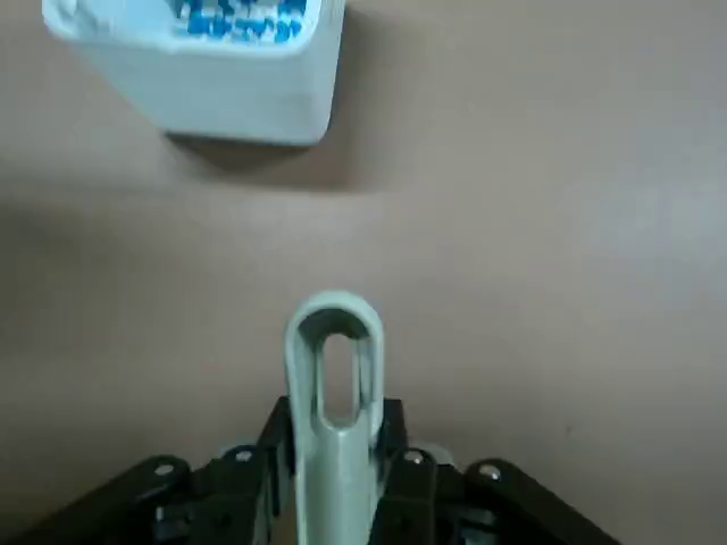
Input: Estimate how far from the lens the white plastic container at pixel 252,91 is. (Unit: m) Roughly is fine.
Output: 0.28
